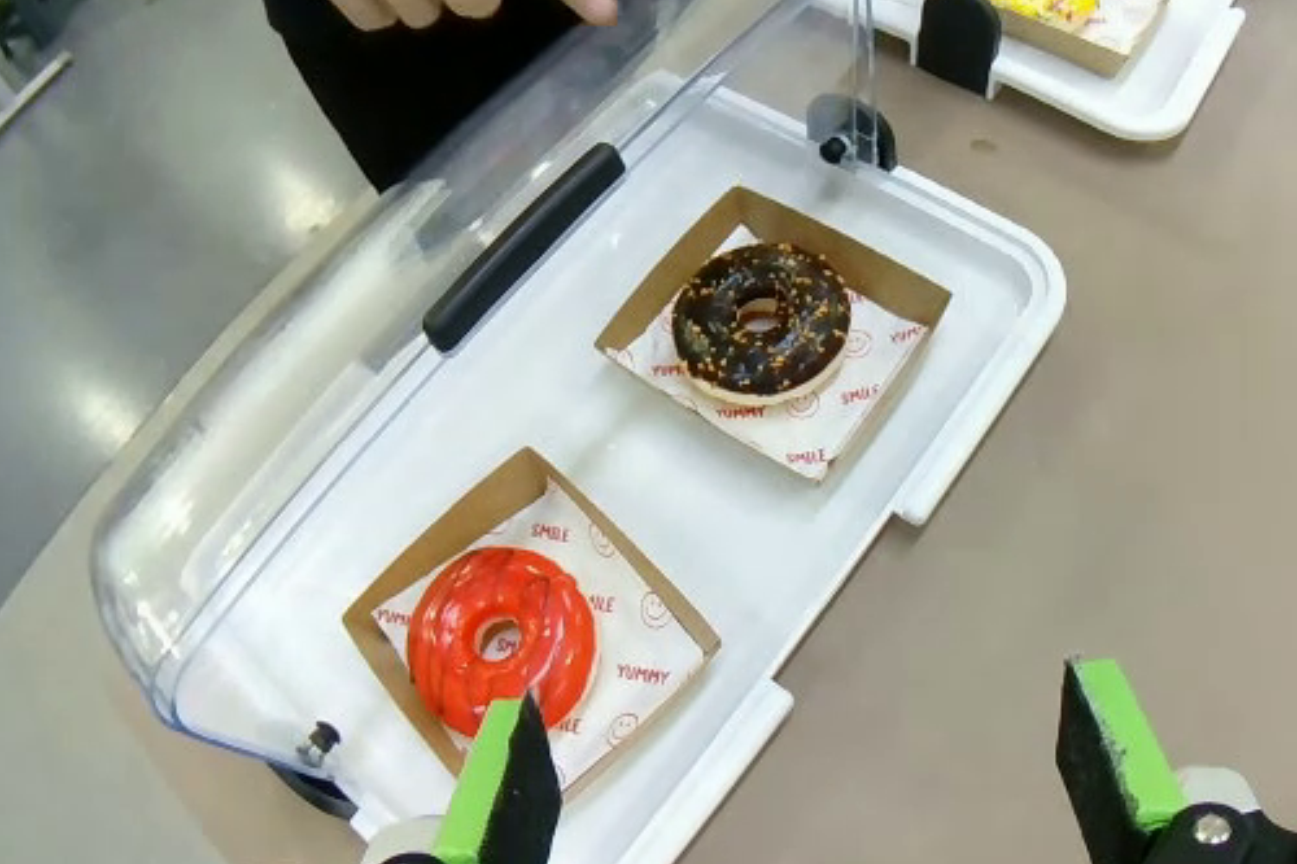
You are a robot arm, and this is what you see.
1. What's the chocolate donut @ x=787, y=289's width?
around 3.6 inches
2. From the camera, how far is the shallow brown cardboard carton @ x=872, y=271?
around 19.9 inches
